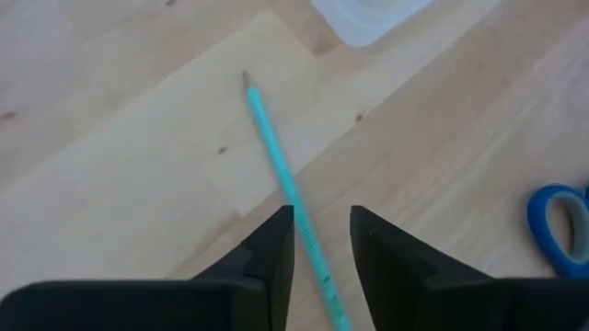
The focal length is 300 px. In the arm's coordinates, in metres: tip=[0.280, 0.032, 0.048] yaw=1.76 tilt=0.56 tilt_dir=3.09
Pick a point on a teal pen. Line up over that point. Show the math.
Teal pen: at (307, 230)
Spot straight below the gripper: (301, 222)
Error right in the picture ≈ 0.003 m
Error up in the picture ≈ -0.004 m
Picture right, in the arm's axes = (cos(yaw), sin(yaw)) = (cos(1.76), sin(1.76)) = (-0.188, 0.982)
Picture up, in the arm's axes = (-sin(yaw), cos(yaw)) = (-0.982, -0.188)
Move = error right * picture right + error up * picture up = 0.003 * (-0.188, 0.982) + (-0.004) * (-0.982, -0.188) = (0.003, 0.004) m
New position = tip + move = (0.280, 0.032) + (0.003, 0.004) = (0.283, 0.036) m
Length of the move = sqrt(0.003^2 + 0.004^2) = 0.005 m
Lined up already (within 0.02 m)? 0.005 < 0.02, so yes
